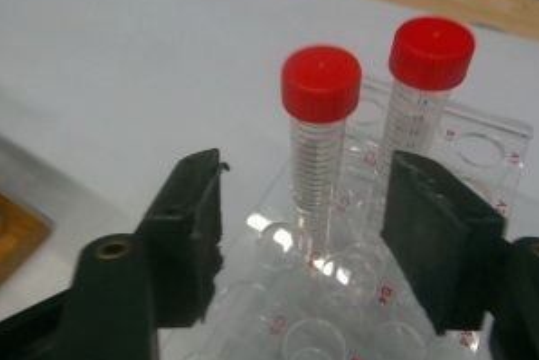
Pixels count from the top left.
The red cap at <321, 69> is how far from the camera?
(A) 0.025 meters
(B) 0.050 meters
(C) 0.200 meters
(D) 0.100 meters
D
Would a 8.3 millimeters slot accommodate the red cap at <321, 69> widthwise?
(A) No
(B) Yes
A
